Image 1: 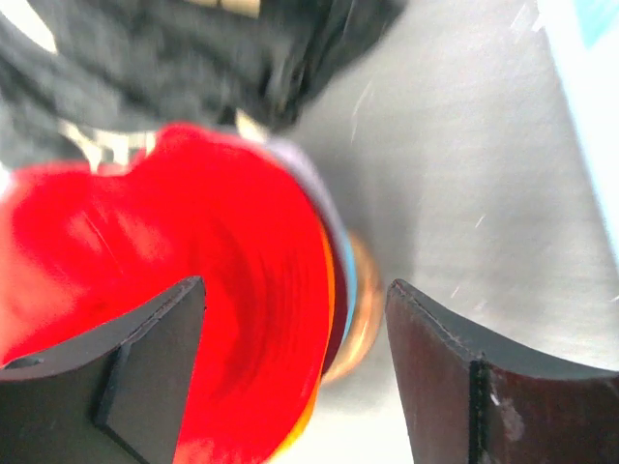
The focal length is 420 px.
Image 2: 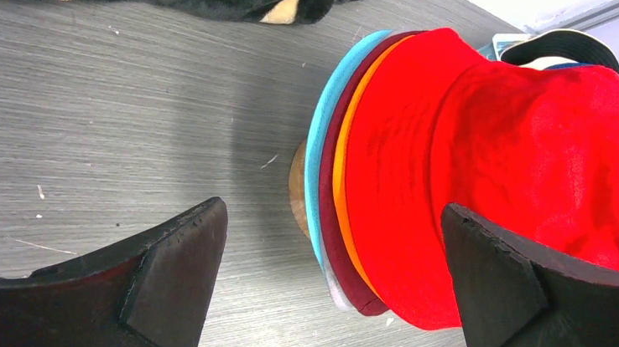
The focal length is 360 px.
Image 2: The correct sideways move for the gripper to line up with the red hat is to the right.
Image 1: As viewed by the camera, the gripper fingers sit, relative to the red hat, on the right.
